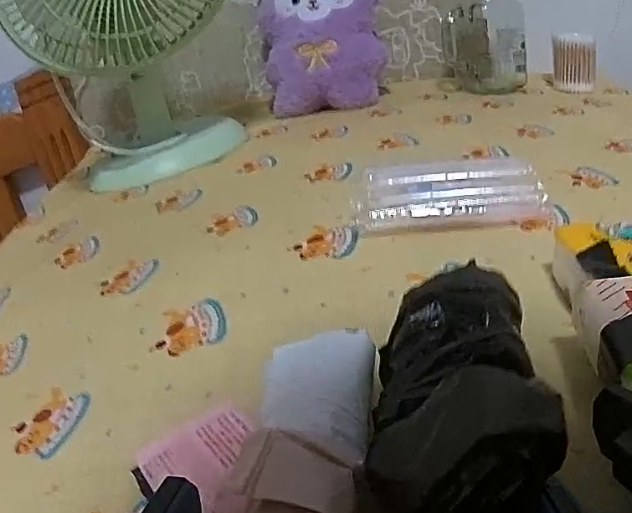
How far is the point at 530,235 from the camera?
25.2 centimetres

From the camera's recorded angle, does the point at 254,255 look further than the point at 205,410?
Yes

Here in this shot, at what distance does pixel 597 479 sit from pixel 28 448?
0.688 feet

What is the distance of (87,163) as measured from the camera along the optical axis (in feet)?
2.02

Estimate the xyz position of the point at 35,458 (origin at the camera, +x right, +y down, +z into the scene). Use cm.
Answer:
(-11.4, 7.4, 17.2)

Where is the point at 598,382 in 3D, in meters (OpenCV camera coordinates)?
(0.097, 0.041, 0.155)

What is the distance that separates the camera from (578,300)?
15.6 cm

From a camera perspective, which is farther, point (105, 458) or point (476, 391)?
point (105, 458)

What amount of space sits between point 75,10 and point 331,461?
0.39m

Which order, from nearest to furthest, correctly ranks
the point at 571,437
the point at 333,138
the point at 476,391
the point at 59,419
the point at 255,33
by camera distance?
the point at 476,391 → the point at 571,437 → the point at 59,419 → the point at 333,138 → the point at 255,33

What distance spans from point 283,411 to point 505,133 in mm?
359

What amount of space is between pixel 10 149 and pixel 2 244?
307mm

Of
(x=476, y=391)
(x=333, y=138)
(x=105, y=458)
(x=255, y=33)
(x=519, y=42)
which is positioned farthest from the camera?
(x=255, y=33)

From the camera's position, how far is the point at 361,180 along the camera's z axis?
1.177 feet

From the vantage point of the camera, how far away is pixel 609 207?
10.59 inches

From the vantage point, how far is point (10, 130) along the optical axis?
2.067 ft

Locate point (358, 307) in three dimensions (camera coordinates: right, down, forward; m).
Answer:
(0.018, 0.022, 0.221)

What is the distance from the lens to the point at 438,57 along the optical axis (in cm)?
66.1

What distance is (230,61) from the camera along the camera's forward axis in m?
0.66

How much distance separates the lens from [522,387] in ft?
0.33

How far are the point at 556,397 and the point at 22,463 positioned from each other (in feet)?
0.63

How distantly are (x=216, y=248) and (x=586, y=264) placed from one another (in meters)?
0.20

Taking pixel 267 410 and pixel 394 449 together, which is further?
pixel 267 410
